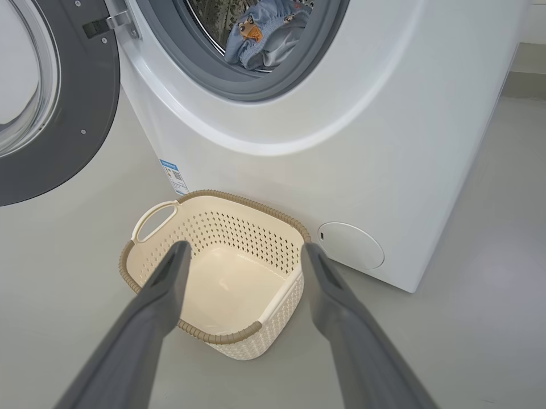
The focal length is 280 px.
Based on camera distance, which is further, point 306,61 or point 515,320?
point 515,320

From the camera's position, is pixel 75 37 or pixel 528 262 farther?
pixel 528 262

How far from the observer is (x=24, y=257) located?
62.6 centimetres

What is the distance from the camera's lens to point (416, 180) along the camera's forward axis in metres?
0.306

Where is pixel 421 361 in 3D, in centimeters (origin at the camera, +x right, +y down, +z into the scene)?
(19.6, 20.8, 38.7)

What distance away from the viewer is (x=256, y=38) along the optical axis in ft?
1.308

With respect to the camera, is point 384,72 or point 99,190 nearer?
point 384,72

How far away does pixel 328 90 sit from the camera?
0.312m

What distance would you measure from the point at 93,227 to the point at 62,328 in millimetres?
280

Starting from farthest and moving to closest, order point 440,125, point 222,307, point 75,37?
point 222,307, point 75,37, point 440,125

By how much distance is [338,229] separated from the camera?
0.426 meters

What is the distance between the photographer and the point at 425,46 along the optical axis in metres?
0.226

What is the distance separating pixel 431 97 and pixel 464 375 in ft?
1.140

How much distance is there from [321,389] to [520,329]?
28.5 cm

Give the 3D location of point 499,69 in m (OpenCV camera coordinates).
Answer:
(0.161, -0.096, 0.210)

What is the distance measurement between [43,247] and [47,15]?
1.881ft

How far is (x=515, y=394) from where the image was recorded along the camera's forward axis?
349 millimetres

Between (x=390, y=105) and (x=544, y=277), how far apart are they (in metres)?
0.411

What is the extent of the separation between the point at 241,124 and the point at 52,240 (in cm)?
62.8

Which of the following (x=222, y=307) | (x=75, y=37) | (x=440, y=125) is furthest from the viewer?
(x=222, y=307)

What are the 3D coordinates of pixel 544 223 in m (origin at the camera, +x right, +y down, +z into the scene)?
(0.477, 0.034, 0.530)

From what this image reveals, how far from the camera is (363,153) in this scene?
1.048 ft

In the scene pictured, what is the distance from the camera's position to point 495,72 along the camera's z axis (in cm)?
21.3
